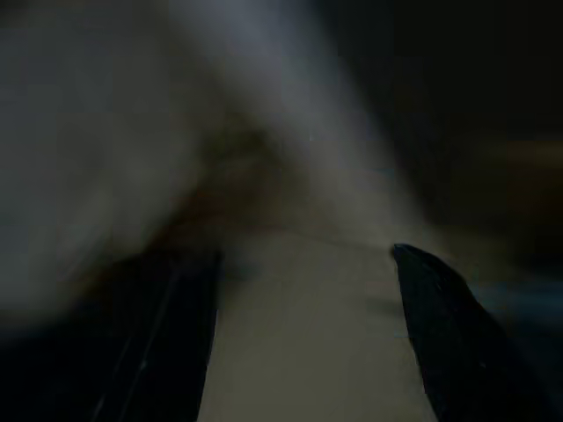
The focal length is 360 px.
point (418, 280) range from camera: 8.6cm
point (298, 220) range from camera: 87.9cm
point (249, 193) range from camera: 83.2cm
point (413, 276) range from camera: 8.9cm
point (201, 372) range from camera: 7.2cm
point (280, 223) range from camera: 88.1cm
